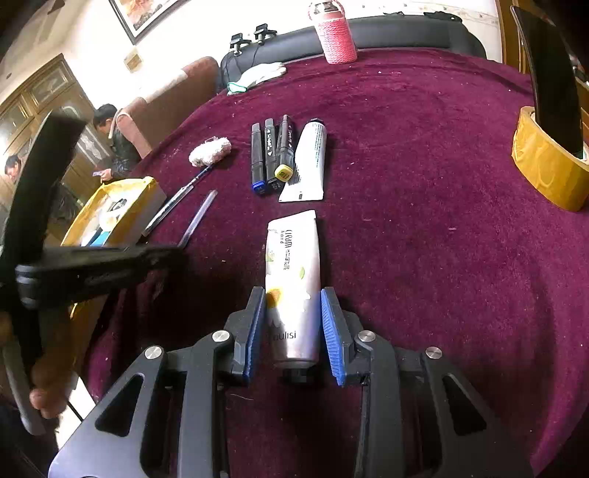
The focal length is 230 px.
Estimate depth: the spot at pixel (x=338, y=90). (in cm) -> About 30.3 centimeters.
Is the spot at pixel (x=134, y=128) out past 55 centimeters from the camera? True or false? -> True
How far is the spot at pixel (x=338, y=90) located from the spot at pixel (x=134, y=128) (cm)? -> Looks like 128.8 centimeters.
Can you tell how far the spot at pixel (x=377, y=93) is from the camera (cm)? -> I'd estimate 26.3 centimeters.
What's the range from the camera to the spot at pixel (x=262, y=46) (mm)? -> I'd estimate 1109 millimeters.
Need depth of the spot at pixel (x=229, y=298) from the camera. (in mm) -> Looks like 149 millimeters.
